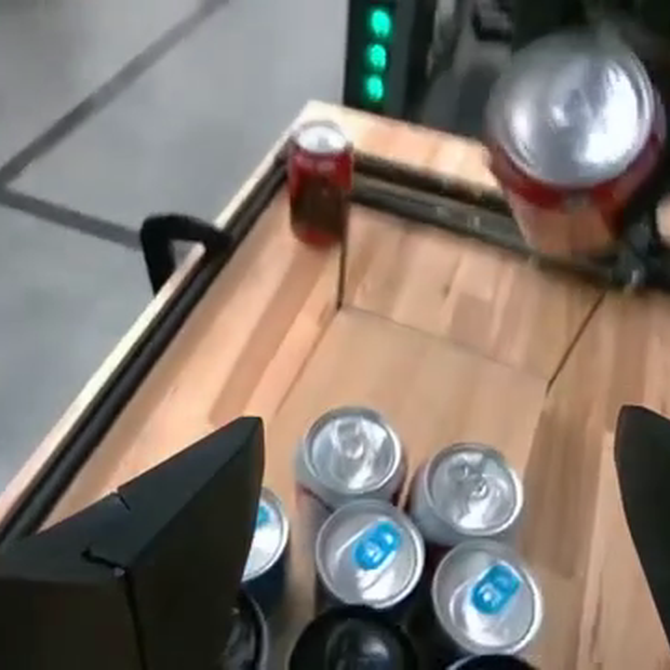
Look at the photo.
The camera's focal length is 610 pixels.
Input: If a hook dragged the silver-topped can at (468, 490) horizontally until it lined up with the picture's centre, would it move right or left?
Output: left
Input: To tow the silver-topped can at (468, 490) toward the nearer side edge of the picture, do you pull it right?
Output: yes
